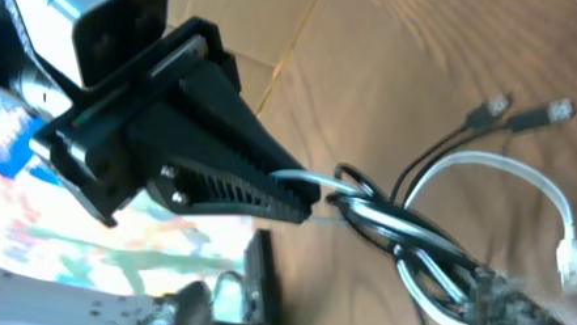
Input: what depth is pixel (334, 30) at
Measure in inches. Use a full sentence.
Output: Along the camera's viewing axis, pixel (334, 30) is 28.1 inches out.
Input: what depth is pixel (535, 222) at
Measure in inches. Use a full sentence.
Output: Along the camera's viewing axis, pixel (535, 222) is 10.5 inches out.
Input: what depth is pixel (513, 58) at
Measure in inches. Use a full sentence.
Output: Along the camera's viewing axis, pixel (513, 58) is 12.8 inches out.
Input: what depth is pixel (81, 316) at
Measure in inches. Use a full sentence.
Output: Along the camera's viewing axis, pixel (81, 316) is 18.0 inches out.
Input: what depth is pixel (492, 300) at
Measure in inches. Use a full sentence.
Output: Along the camera's viewing axis, pixel (492, 300) is 3.0 inches out.
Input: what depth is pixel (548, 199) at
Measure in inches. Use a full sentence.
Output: Along the camera's viewing axis, pixel (548, 199) is 10.3 inches out.
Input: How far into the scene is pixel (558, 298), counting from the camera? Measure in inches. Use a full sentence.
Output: The distance from the camera to pixel (558, 298) comes out to 9.3 inches.
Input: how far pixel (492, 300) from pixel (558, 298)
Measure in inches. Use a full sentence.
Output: The 3D distance between pixel (492, 300) and pixel (558, 298) comes to 8.3 inches.
